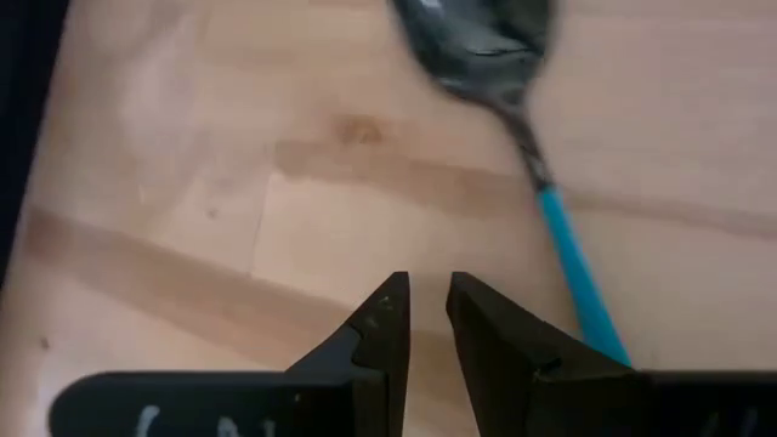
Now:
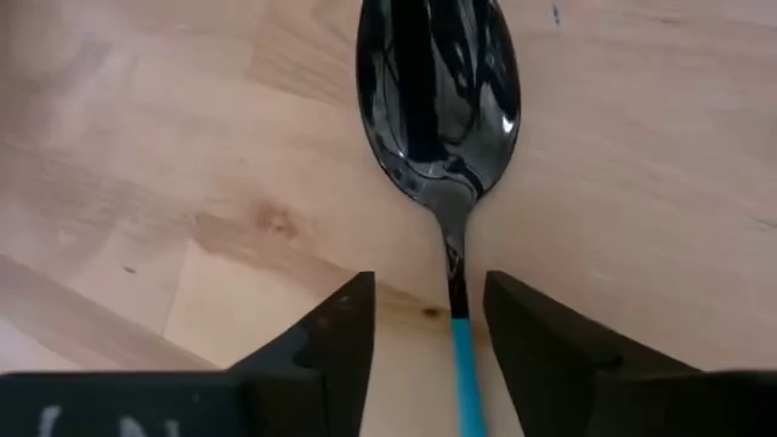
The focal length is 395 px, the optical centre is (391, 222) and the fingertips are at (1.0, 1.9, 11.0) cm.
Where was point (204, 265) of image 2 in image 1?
[288, 192]
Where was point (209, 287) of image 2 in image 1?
[295, 214]
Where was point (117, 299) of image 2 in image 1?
[200, 246]
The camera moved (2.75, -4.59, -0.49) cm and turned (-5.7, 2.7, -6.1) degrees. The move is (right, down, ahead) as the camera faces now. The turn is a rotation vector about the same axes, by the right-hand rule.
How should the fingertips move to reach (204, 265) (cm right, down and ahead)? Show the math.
In image 1: (288, 192)
Lens distortion: small
With the camera's turn undone = (288, 192) rotated by (5.7, -2.7, 6.1) degrees = (272, 139)
Disparity in y = 139 - 265 = -126 px
Pixels from centre = 139 - 222 = -83 px
Depth = (focal length · move down - pixels from centre · move ahead) / disparity = (395 · (-4.59) - (-83) · (-0.49)) / (-126) = (-1813.05 - 40.67) / (-126) = -1853.72 / (-126) = 14.7 cm
Right of the camera = (x - centre x) · depth / focal length = (204 - 391) · 14.7 / 395 = -7.0 cm
Down from the camera = (y - centre y) · depth / focal length = (265 - 222) · 14.7 / 395 = 1.6 cm
From the fingertips = (right, down, depth) - fingertips = (-7.0, 1.6, 14.7) - (1.0, 1.9, 11.0) = (-8.0, -0.3, 3.7) cm
If I closed now, would that point be between the fingertips? no
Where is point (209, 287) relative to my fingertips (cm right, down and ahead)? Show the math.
In image 1: (295, 214)
Lens distortion: small
With the camera's turn undone = (295, 214) rotated by (5.7, -2.7, 6.1) degrees = (278, 163)
Disparity in y = 163 - 287 = -124 px
Pixels from centre = 163 - 222 = -59 px
Depth = (focal length · move down - pixels from centre · move ahead) / disparity = (395 · (-4.59) - (-59) · (-0.49)) / (-124) = (-1813.05 - 28.91) / (-124) = -1841.96 / (-124) = 14.9 cm
Right of the camera = (x - centre x) · depth / focal length = (209 - 391) · 14.9 / 395 = -6.9 cm
Down from the camera = (y - centre y) · depth / focal length = (287 - 222) · 14.9 / 395 = 2.5 cm
From the fingertips = (right, down, depth) - fingertips = (-6.9, 2.5, 14.9) - (1.0, 1.9, 11.0) = (-7.9, 0.6, 3.9) cm
If I closed now, would that point be between the fingertips? no
